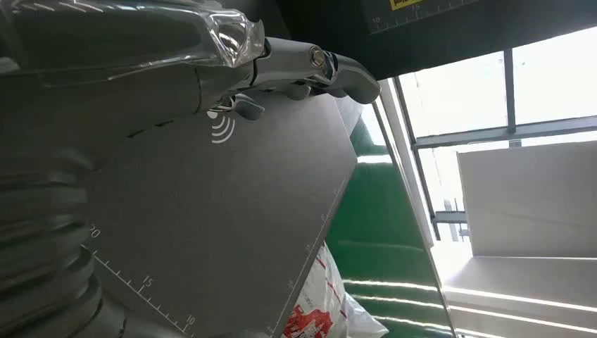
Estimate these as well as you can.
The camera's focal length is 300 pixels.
From this vantage point, how far off is pixel [136, 271]?
Answer: That's 196 millimeters.
